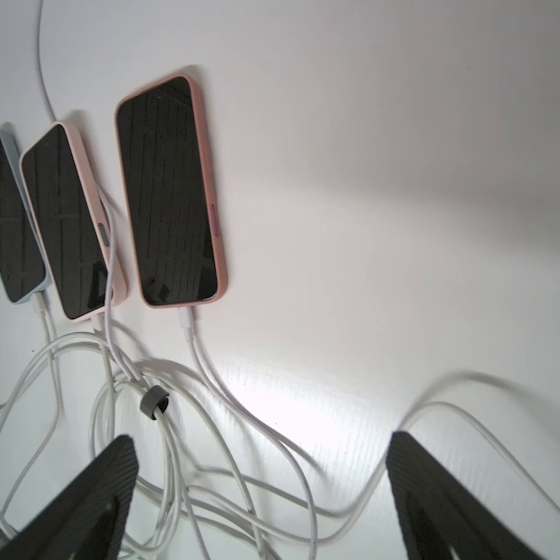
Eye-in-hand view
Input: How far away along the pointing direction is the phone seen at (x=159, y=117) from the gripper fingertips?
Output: about 7.7 in
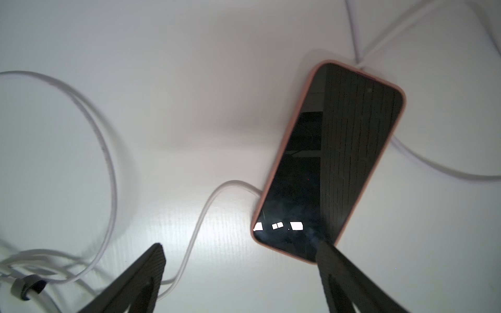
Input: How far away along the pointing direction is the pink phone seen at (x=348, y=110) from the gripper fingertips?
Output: about 3.1 in
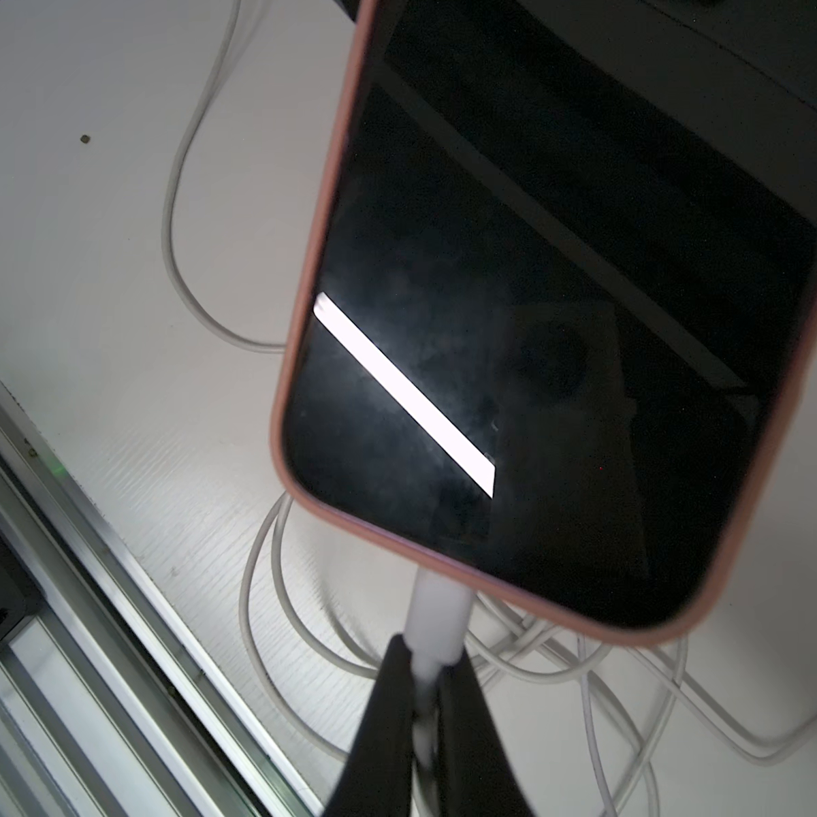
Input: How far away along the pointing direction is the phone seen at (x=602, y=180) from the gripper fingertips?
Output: about 0.6 in
